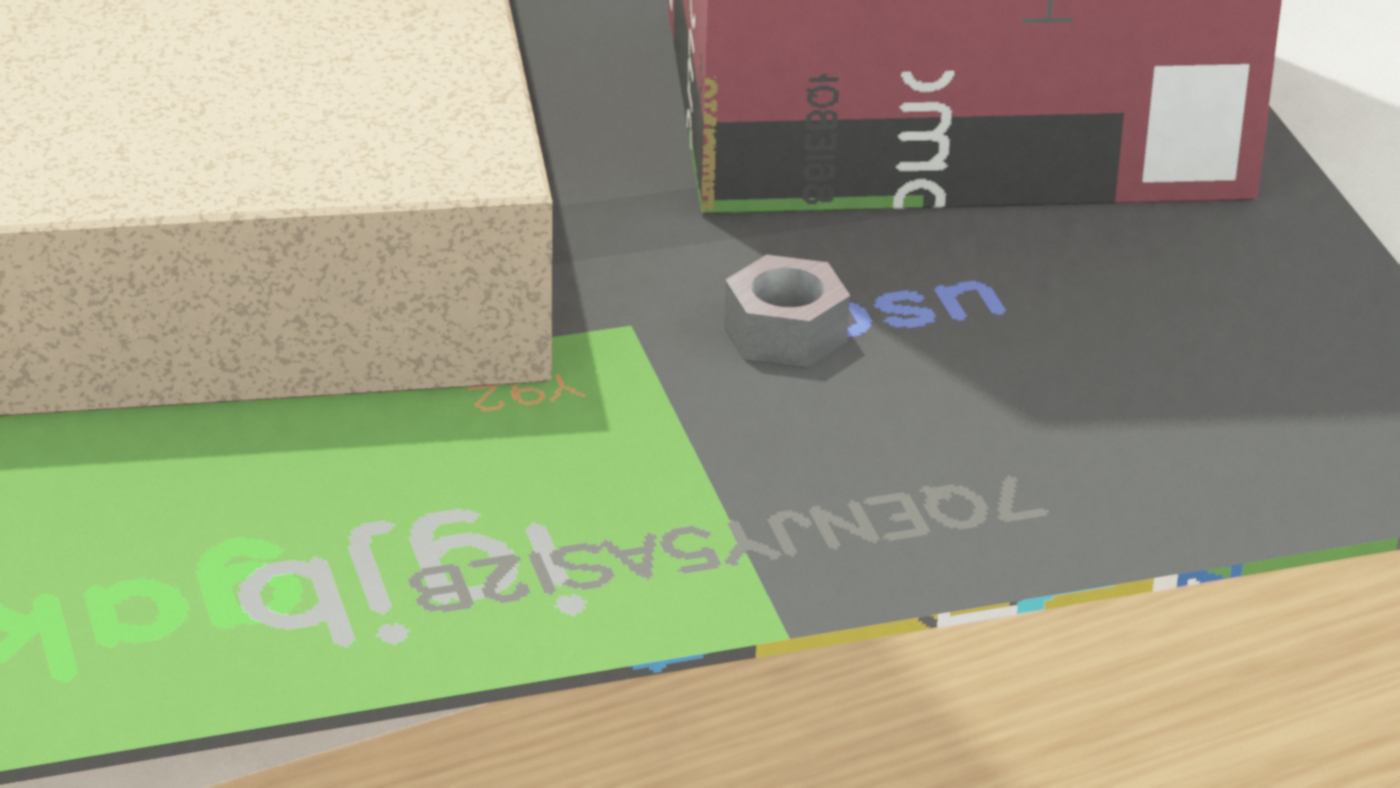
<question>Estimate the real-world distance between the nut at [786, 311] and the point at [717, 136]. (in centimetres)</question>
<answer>4.1</answer>
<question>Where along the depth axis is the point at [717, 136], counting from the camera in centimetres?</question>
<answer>58.8</answer>
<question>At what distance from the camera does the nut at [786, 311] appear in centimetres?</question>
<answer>56.0</answer>
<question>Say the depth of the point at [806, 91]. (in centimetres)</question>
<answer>58.5</answer>
